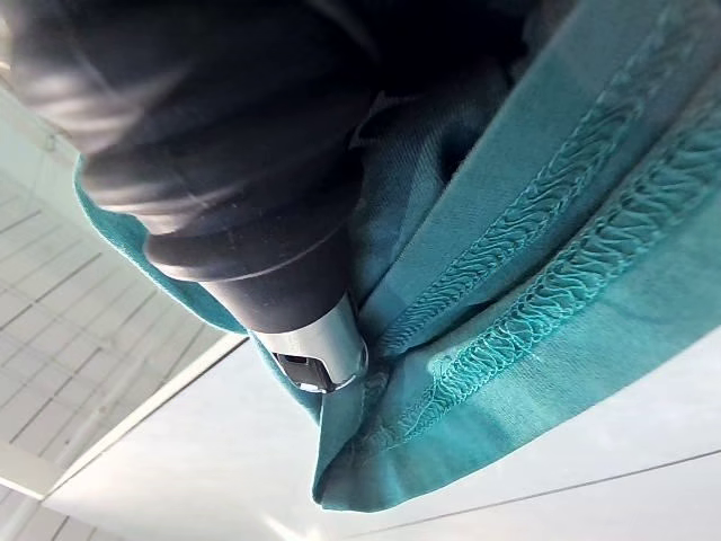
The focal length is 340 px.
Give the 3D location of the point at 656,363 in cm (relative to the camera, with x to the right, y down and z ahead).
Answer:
(5.7, 1.6, 6.3)

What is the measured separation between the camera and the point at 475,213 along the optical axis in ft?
0.224

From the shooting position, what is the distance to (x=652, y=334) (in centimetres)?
6.2

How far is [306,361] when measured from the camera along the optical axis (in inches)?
3.19

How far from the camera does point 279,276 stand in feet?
0.204

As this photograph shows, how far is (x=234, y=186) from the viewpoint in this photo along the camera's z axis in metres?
0.050

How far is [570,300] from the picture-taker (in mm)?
66

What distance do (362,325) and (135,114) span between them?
62mm

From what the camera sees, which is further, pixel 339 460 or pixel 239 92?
pixel 339 460

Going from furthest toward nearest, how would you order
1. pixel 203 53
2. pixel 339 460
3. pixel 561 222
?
pixel 339 460
pixel 561 222
pixel 203 53

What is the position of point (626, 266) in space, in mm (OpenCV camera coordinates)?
(49, -3, 60)

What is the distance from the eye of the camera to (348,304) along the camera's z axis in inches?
3.06

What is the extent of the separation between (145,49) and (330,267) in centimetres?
4.2

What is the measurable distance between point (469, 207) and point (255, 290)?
0.147ft

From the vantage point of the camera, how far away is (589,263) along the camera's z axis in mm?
63

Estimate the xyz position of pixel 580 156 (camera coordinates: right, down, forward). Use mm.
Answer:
(40, -22, 60)

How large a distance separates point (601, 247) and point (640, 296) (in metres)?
0.012

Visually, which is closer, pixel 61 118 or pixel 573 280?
pixel 61 118

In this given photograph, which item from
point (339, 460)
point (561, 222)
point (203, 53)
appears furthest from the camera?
point (339, 460)

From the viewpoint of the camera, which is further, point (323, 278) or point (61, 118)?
point (323, 278)

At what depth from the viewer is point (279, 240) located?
0.185ft

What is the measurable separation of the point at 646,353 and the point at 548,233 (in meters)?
0.029
